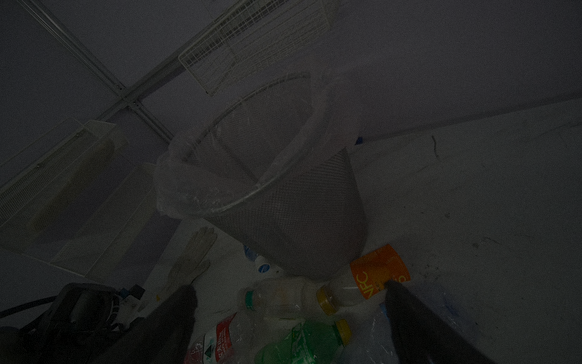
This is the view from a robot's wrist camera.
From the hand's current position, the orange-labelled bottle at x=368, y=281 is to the right.
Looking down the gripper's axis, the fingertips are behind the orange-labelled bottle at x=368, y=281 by one hundred forty-three millimetres.
